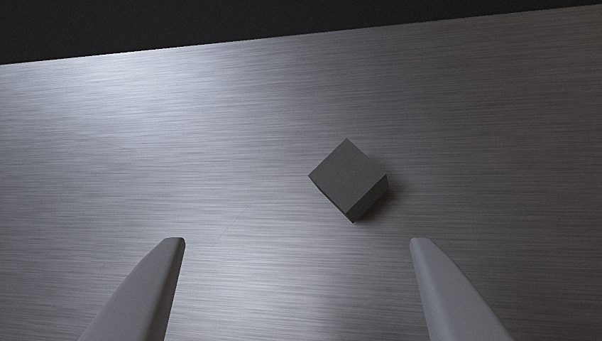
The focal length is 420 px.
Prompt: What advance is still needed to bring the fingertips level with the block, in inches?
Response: Depth-wise, along the approach, the block lies in front of the fingers by 2.8 inches.

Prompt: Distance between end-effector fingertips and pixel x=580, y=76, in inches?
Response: From the end effector fingertips to pixel x=580, y=76 it is 8.0 inches.

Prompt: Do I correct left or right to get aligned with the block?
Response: To center on the block, the arm must translate right.

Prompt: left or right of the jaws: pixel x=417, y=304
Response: In this image, pixel x=417, y=304 sits on the gripper's right.

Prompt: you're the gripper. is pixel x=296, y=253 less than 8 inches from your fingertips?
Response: Yes

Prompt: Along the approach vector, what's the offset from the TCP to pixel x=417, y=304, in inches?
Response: The approach-axis offset between the TCP and pixel x=417, y=304 is 1.1 inches.

